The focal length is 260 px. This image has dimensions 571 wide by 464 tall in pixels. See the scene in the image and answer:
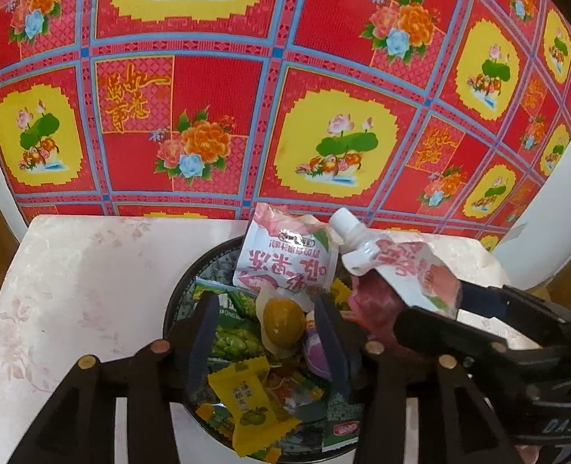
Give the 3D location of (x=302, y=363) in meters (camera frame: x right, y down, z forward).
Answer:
(0.012, 0.081, 0.143)

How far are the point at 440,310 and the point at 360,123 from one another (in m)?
0.169

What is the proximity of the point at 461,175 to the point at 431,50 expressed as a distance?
0.173 m

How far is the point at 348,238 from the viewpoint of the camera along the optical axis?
0.480 feet

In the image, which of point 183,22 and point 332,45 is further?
point 332,45

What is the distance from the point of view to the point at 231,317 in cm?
13.6

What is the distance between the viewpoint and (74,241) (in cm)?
17.0

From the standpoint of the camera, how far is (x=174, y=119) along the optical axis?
173mm

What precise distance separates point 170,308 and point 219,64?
0.559 ft

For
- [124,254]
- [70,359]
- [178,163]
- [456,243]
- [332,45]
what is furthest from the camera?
[456,243]

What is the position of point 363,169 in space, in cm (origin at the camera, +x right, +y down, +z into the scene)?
(7.9, -6.3, 24.3)

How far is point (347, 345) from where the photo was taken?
0.266 feet

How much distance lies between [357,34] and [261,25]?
0.072 meters

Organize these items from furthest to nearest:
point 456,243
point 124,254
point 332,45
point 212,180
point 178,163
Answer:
point 456,243, point 212,180, point 178,163, point 124,254, point 332,45

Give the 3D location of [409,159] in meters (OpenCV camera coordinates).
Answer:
(0.133, -0.076, 0.241)

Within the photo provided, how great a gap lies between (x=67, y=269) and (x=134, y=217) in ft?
0.283

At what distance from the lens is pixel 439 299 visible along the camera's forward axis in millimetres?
104

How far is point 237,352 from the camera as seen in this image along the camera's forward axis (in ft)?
0.394

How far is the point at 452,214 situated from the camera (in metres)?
0.326

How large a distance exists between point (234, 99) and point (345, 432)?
231mm

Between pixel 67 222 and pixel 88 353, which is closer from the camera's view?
pixel 88 353

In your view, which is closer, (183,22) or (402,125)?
(183,22)

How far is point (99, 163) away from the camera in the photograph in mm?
181
